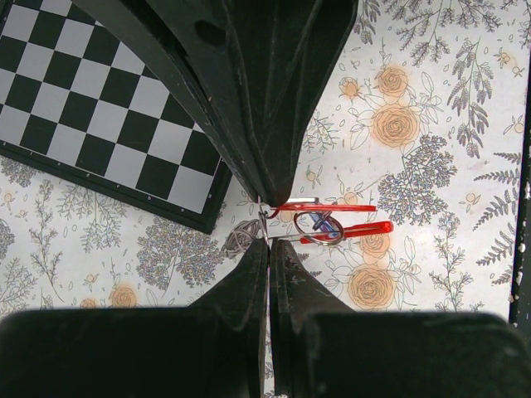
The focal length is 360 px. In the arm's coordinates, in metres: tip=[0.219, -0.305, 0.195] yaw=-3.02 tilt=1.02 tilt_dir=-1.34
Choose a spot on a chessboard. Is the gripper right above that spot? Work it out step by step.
Chessboard: pixel (69, 108)
Spot straight below the gripper: (311, 250)
Error right in the image: about -0.241 m
Error up in the image: about 0.141 m
Image right, in the arm's axes = (cos(yaw), sin(yaw)) = (cos(-3.02), sin(-3.02)) = (-0.993, -0.121)
Image up, in the arm's axes = (-sin(yaw), cos(yaw)) = (0.121, -0.993)
Move = error right * image right + error up * image up = -0.241 * (-0.993, -0.121) + 0.141 * (0.121, -0.993) = (0.256, -0.111) m
Target = tip + move = (0.219, -0.305) + (0.256, -0.111) = (0.475, -0.416) m
Distance to move = sqrt(0.256^2 + (-0.111)^2) = 0.279 m
Lined up (within 0.02 m)? 0.279 >= 0.02, so no
